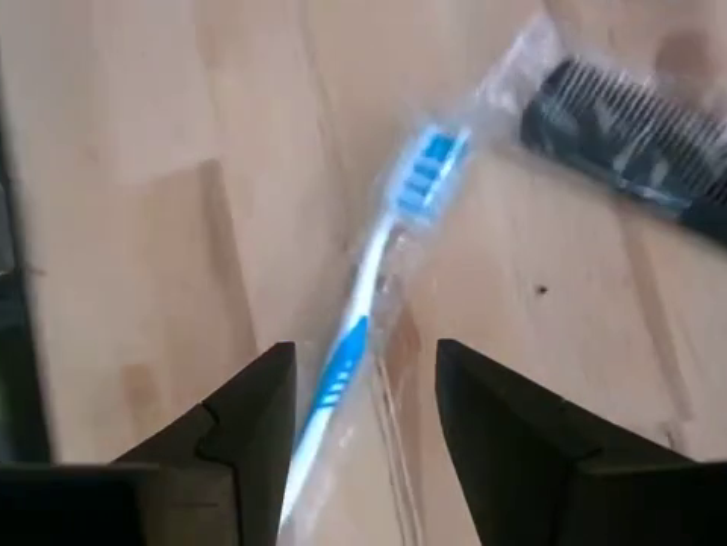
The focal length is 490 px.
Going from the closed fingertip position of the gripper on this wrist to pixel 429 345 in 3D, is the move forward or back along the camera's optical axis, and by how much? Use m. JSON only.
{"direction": "forward", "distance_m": 0.056}

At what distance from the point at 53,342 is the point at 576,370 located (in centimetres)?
19.5

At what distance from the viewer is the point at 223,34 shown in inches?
7.18

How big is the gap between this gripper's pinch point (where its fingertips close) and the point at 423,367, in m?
0.06

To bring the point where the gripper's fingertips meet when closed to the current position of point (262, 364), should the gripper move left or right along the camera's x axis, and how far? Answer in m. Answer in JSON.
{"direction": "left", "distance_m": 0.021}

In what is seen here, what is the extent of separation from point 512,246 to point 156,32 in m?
0.16

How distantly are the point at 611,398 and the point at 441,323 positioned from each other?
5.5cm

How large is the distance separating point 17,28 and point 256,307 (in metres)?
0.16

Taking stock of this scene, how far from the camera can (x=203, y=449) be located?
0.06 m

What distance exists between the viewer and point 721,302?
0.15m

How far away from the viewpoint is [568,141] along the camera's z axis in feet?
0.51

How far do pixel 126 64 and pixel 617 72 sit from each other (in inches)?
7.02

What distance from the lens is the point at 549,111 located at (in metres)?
0.16

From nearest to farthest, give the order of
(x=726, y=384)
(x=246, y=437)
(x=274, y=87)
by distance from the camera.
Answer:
(x=246, y=437) → (x=726, y=384) → (x=274, y=87)

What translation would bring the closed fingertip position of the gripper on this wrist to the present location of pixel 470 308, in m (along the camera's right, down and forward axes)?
(0.033, -0.007, 0.054)

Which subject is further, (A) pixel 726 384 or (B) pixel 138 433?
(B) pixel 138 433

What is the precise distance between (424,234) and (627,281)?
6.4 cm

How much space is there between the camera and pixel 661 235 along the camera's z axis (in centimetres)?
15.6

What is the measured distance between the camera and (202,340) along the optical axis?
179mm

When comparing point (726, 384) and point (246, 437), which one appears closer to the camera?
point (246, 437)

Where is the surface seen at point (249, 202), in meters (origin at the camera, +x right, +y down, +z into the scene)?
(-0.042, -0.026, 0.178)

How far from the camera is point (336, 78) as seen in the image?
17.4cm

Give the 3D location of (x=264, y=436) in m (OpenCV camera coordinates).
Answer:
(-0.015, 0.024, 0.071)

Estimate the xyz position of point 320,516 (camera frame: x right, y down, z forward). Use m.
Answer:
(-0.015, 0.085, 0.169)

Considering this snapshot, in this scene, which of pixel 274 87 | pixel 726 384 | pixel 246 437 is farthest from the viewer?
pixel 274 87

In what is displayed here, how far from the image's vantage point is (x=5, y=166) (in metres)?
0.20

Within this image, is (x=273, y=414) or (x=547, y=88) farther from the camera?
(x=547, y=88)
